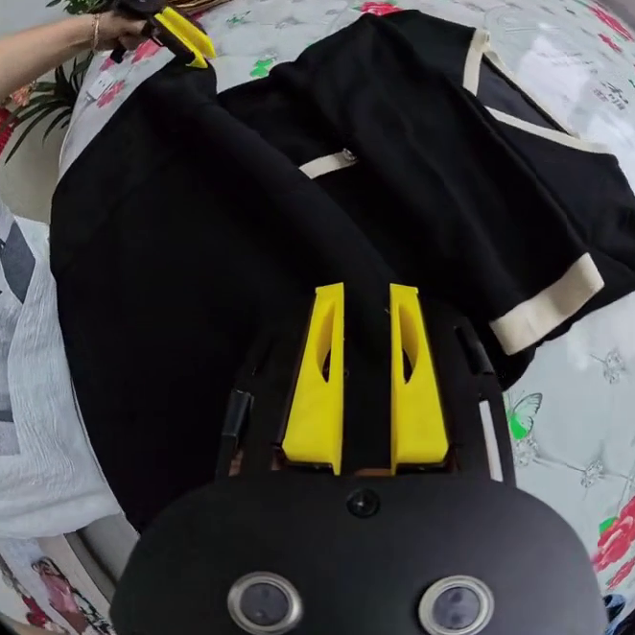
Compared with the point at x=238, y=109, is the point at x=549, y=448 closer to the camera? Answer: yes
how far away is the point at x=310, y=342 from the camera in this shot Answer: 9.1 centimeters
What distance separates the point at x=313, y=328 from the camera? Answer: 9.6 centimeters
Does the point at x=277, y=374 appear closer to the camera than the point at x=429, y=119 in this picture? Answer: yes
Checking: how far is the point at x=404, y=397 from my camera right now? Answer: 7.1 centimeters
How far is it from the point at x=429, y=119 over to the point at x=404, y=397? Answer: 21.1 centimeters
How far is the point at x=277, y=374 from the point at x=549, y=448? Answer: 21.7 centimeters
